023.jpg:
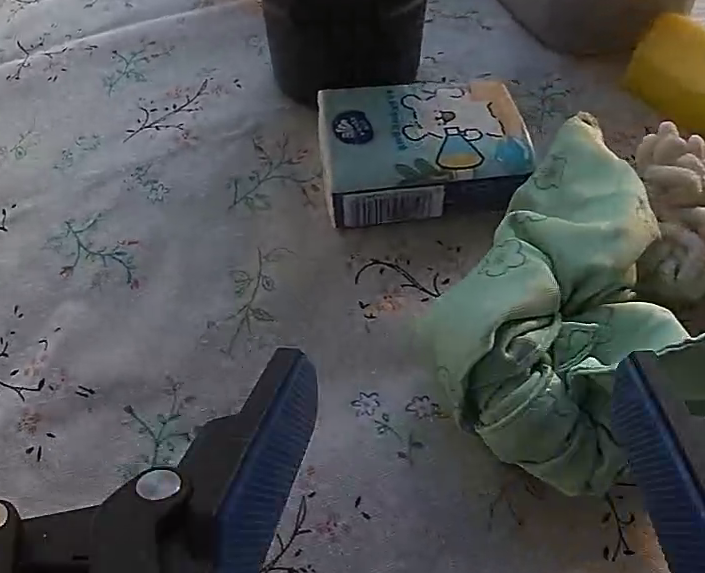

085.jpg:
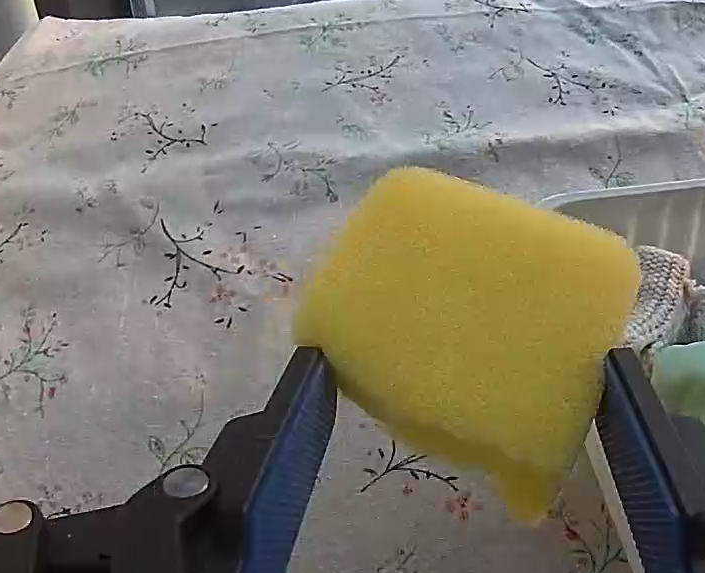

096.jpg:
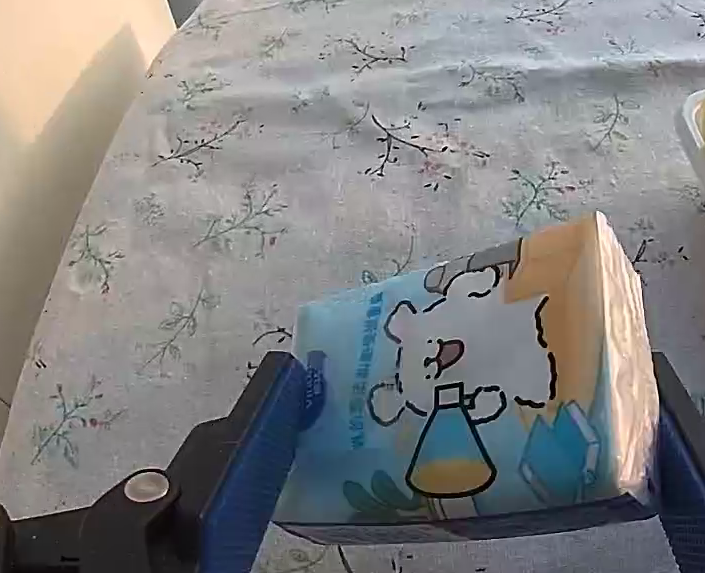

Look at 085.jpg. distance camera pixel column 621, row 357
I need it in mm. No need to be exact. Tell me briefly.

Roughly 107mm from the viewpoint.

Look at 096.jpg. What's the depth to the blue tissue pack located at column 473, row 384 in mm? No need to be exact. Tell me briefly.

I'd say 99mm.

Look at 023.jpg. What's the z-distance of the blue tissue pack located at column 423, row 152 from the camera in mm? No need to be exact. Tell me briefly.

It's roughly 209mm from the lens.

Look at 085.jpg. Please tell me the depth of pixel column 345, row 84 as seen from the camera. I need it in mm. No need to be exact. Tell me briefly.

The camera is 304mm from pixel column 345, row 84.

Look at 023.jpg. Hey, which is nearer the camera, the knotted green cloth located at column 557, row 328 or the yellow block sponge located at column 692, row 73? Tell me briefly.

The knotted green cloth is nearer the lens.

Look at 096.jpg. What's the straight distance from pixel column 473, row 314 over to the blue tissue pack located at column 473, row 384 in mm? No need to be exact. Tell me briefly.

~14mm

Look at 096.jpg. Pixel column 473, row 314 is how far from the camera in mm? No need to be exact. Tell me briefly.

Looks like 107mm.

